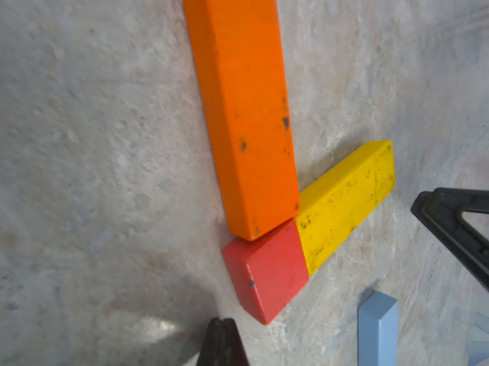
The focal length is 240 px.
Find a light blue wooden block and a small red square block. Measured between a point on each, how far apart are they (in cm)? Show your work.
Light blue wooden block: at (377, 344), depth ≈ 16.3 cm
Small red square block: at (270, 268), depth ≈ 9.2 cm
Gap across the image ≈ 11.3 cm
Depth gap = 16.3 - 9.2 = 7.1 cm
Distance = √(gap across the image² + depth gap²) = √(11.3² + 7.1²) = 13.3 cm
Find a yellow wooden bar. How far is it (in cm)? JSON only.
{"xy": [344, 198], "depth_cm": 11.7}
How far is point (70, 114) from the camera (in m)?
0.063
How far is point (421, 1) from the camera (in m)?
0.175
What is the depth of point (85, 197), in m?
0.067
